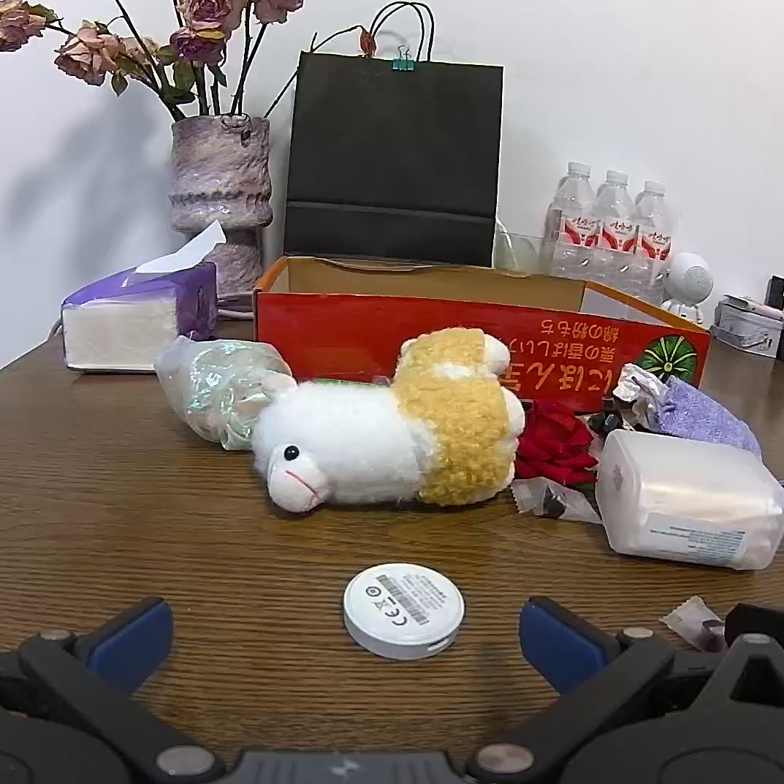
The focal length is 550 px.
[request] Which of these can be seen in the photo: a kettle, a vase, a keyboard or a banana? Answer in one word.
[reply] Vase
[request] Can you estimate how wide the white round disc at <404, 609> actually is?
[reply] My estimate is 1.6 inches.
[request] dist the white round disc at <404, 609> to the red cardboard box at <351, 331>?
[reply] I'd say 7.9 inches.
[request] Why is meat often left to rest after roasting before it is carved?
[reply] Resting helps the meat keep its juices when it is cut.
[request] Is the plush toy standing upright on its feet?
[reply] No, it's lying down.
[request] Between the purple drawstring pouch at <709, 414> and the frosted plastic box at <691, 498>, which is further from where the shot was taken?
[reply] The purple drawstring pouch is farther.
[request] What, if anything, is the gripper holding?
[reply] The gripper isn't holding anything.
